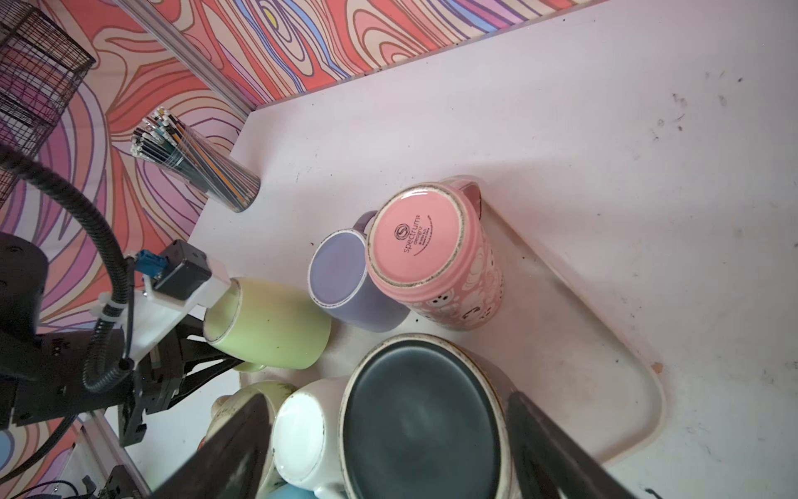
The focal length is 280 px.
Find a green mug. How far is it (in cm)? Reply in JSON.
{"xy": [267, 324], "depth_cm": 26.0}
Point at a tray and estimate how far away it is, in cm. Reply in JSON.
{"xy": [563, 357], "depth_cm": 22.2}
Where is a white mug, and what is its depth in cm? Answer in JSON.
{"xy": [306, 421], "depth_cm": 19.8}
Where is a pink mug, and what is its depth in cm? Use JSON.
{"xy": [433, 267], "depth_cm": 17.8}
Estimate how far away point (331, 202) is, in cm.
44.0
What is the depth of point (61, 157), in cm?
51.9
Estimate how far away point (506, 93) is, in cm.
34.9
